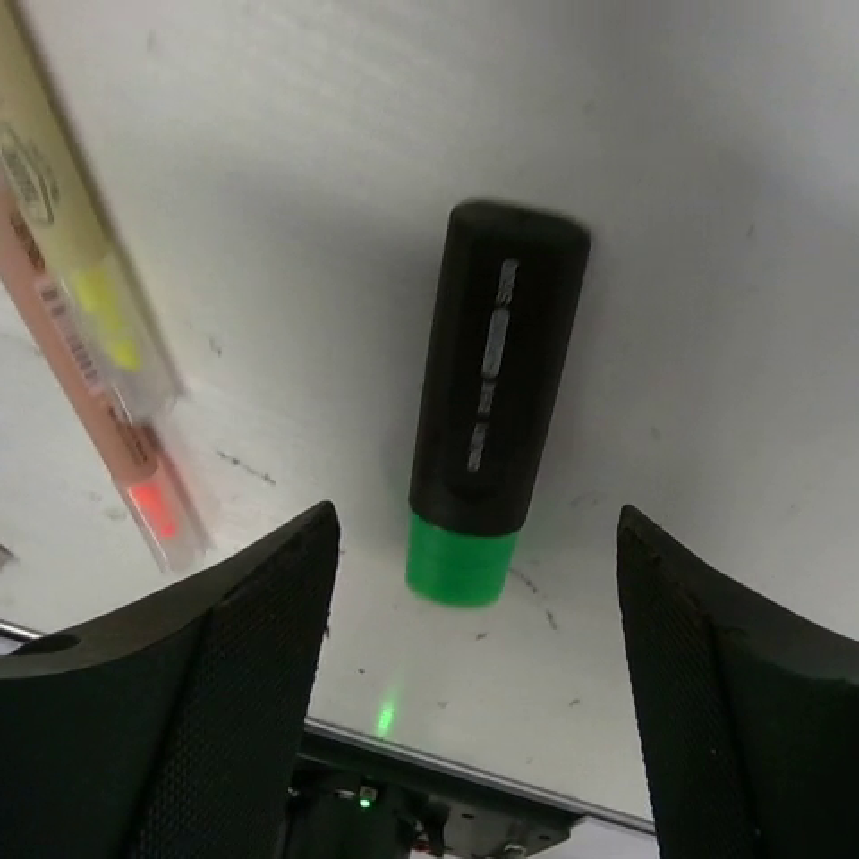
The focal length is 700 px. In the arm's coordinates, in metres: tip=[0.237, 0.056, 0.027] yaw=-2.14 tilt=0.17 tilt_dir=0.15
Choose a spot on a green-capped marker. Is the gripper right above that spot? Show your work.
Green-capped marker: pixel (491, 403)
Spot straight below the gripper: (478, 503)
Gap right in the image ≈ 0.002 m
Gap up in the image ≈ 0.028 m
Image right, in the arm's axes = (cos(yaw), sin(yaw)) = (cos(-2.14), sin(-2.14)) = (-0.539, -0.842)
Image up, in the arm's axes = (-sin(yaw), cos(yaw)) = (0.842, -0.539)
Move = gap right * image right + gap up * image up = 0.002 * (-0.539, -0.842) + 0.028 * (0.842, -0.539) = (0.022, -0.017) m
Target = tip + move = (0.237, 0.056) + (0.022, -0.017) = (0.259, 0.039) m
Length of the move = sqrt(0.022^2 + (-0.017)^2) = 0.028 m
Lined up (within 0.02 m)? 0.028 >= 0.02, so no
